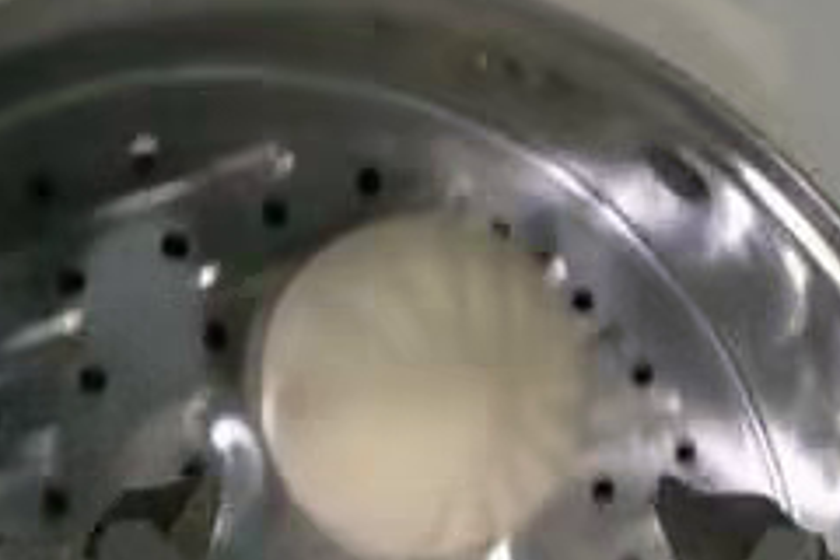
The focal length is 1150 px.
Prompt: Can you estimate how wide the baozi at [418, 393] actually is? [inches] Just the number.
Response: 2.9

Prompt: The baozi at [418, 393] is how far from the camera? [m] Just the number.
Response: 0.235

